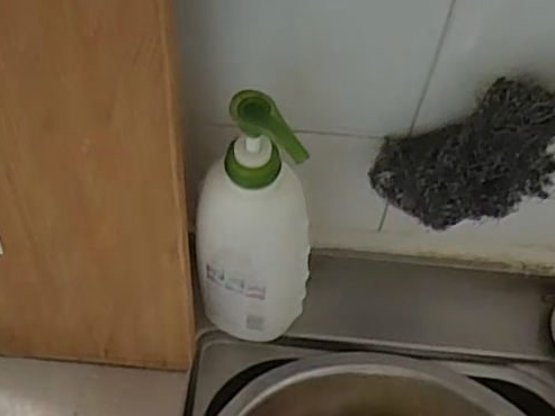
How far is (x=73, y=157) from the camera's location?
41.5cm

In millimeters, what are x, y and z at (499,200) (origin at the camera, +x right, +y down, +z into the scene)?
(163, -5, 481)

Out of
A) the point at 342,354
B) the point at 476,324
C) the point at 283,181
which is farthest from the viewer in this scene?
the point at 476,324

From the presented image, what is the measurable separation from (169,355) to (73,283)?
116 mm

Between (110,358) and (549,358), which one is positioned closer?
(110,358)

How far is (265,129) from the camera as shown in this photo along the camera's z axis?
0.39m

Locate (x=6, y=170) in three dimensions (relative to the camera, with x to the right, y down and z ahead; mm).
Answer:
(-181, -25, 426)

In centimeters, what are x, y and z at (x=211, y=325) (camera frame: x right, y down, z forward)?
(-6.4, 11.3, 62.2)

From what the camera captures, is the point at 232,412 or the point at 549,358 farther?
the point at 549,358

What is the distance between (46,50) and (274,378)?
36.0 centimetres

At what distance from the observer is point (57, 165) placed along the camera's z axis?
1.382 ft

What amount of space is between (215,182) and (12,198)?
5.57 inches

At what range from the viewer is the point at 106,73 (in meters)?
0.36

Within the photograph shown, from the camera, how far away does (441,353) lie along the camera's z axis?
64.7 centimetres

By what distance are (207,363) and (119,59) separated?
1.204 ft

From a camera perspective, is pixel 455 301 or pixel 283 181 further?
pixel 455 301

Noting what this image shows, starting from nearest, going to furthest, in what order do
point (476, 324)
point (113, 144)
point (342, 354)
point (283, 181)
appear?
point (113, 144) < point (283, 181) < point (342, 354) < point (476, 324)

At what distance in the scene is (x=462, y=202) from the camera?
48.1 centimetres

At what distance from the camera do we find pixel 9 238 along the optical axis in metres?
0.48

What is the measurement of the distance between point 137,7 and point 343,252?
0.37m

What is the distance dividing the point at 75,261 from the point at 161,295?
0.237 ft

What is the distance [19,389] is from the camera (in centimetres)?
58.3

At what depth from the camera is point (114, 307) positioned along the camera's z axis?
1.776 feet
